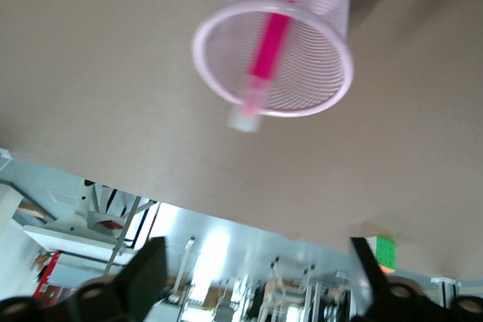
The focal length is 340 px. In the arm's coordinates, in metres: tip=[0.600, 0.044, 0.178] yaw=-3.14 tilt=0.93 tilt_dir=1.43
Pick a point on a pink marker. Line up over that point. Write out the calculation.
Pink marker: pixel (271, 54)
Spot straight below the gripper: (295, 65)
Error right in the image ≈ -0.014 m
Error up in the image ≈ 0.021 m
Image right, in the arm's axes = (cos(yaw), sin(yaw)) = (cos(-3.14), sin(-3.14)) = (-1.000, -0.002)
Image up, in the arm's axes = (-sin(yaw), cos(yaw)) = (0.002, -1.000)
Move = error right · image right + error up · image up = -0.014 · (-1.000, -0.002) + 0.021 · (0.002, -1.000) = (0.014, -0.021) m
Target = tip + move = (0.600, 0.044) + (0.014, -0.021) = (0.614, 0.023) m
Length of the move = √(0.014² + (-0.021)²) = 0.025 m
Lined up before the move (within 0.02 m)? 0.025 ≥ 0.02, so no
